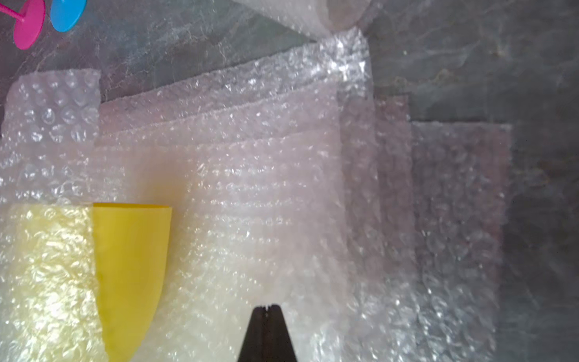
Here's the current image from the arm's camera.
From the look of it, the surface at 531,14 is 15.6 centimeters from the camera.
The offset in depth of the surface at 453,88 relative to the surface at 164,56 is -7.6 centimeters.
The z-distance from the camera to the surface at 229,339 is 16.2 centimeters.
